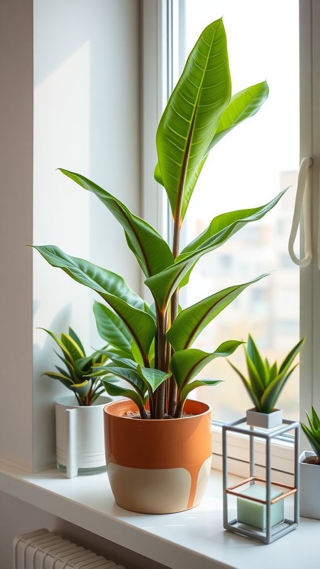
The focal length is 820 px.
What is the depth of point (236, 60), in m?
1.505
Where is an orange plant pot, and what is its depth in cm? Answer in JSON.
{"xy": [158, 457], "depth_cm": 126.5}
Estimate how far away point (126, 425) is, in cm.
128.2
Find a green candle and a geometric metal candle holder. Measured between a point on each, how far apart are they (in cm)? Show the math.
Green candle: pixel (258, 508), depth ≈ 121.9 cm
Geometric metal candle holder: pixel (253, 496), depth ≈ 122.6 cm
Offset across the image ≈ 1.8 cm
Depth offset = 122.6 - 121.9 = 0.7 cm
Straight-line distance = √(offset across the image² + depth offset²) = √(1.8² + 0.7²) = 1.9 cm
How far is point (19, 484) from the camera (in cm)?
146.5
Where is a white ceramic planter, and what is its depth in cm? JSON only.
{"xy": [80, 436], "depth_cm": 146.6}
